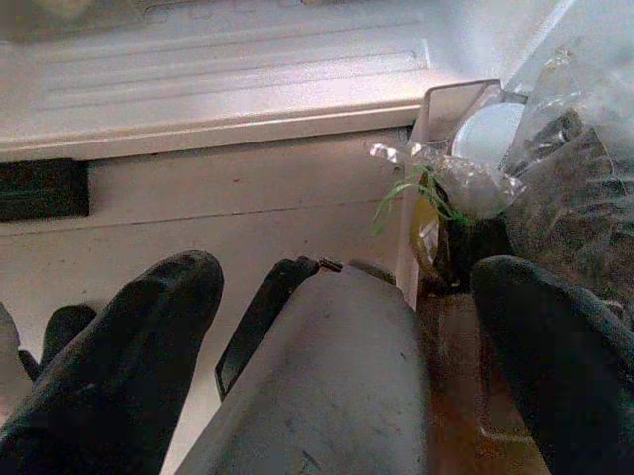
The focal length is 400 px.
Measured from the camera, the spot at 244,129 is 45.0 cm away.
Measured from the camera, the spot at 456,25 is 38.1 cm away.
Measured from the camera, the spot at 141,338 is 6.4 cm away.
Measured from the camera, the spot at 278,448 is 8.5 cm away.
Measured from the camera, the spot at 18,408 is 5.6 cm away.
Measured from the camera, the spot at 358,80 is 42.0 cm away.
